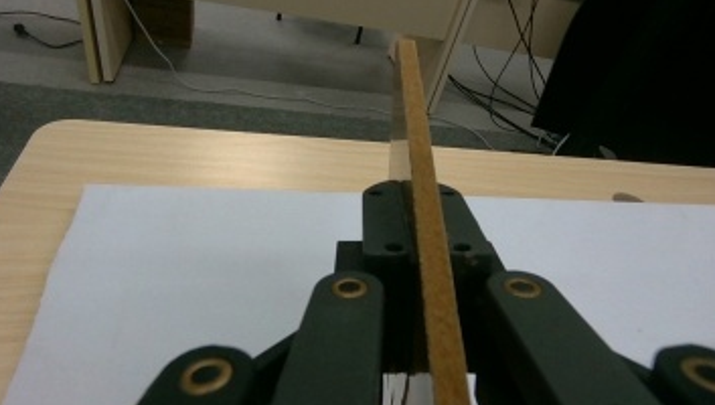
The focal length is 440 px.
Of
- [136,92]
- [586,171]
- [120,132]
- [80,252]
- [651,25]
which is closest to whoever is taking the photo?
[80,252]

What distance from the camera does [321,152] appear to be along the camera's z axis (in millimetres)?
397

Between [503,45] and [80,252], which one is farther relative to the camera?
[503,45]

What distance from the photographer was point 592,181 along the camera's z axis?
1.540 feet

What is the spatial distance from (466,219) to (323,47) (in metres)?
2.150

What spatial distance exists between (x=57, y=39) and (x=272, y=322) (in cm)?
186.5

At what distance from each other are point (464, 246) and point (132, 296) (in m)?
0.214

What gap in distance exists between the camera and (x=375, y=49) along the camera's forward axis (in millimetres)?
2217

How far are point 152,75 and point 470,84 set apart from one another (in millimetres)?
1440

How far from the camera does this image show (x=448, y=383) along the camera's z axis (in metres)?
0.058

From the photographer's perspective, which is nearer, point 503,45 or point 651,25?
point 651,25

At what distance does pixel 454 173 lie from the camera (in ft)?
1.380

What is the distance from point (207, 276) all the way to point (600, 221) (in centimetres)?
32.7

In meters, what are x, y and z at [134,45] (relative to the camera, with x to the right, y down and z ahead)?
(-0.871, -0.615, 1.716)

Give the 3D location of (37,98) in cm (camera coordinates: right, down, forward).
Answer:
(-97.8, -32.0, 135.4)

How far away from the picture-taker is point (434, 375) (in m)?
0.059

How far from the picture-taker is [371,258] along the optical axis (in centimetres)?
7.9

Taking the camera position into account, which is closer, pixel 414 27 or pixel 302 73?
pixel 414 27

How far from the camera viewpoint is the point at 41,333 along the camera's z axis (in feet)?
0.703

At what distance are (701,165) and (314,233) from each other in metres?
1.383

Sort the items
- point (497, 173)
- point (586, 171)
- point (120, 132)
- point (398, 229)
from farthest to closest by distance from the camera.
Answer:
point (586, 171) → point (497, 173) → point (120, 132) → point (398, 229)

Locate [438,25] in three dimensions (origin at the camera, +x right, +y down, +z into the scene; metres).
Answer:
(0.298, -0.651, 1.580)

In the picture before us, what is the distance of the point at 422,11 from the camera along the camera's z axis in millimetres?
1528
